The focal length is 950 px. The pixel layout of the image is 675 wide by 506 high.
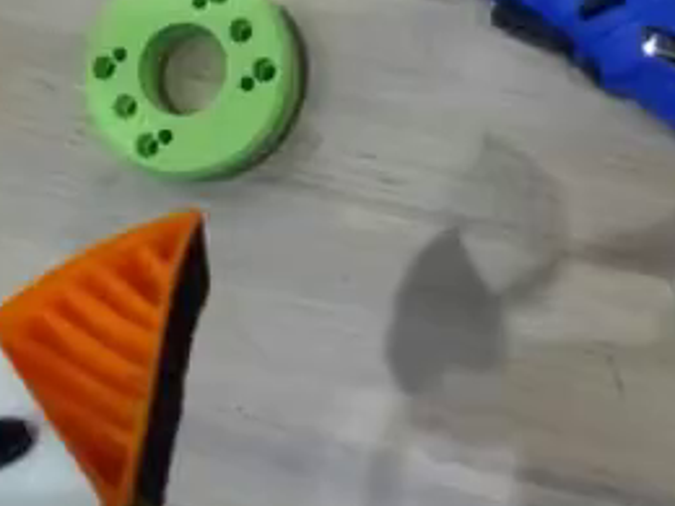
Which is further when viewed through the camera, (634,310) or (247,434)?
(247,434)

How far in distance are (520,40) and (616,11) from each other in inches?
1.94

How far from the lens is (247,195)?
0.405 meters

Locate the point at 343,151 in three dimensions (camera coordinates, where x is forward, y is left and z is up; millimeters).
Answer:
(395, -3, 42)

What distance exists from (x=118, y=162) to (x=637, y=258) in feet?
0.730

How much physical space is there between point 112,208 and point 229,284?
0.062m

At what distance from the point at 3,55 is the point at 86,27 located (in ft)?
0.134

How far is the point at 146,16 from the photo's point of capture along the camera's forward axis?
1.298 ft

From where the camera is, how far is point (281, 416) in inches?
15.73

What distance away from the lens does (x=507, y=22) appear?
0.358 metres

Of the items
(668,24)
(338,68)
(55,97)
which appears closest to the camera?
(668,24)

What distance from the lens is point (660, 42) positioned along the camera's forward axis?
32.3 cm

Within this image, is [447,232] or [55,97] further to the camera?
[55,97]

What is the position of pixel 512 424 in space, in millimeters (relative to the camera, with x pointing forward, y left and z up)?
(376, -70, -68)

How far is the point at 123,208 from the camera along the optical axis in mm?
419

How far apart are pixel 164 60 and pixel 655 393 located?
0.800 feet

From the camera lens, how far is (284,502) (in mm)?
398

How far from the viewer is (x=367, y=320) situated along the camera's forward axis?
1.283ft

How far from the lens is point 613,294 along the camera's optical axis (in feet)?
1.202

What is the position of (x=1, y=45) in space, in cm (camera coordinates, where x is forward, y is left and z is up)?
(43.4, 14.9, 9.3)

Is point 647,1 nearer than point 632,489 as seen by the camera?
Yes

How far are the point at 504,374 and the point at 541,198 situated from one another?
0.072 meters

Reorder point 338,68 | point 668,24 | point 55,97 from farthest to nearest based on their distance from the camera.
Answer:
1. point 55,97
2. point 338,68
3. point 668,24
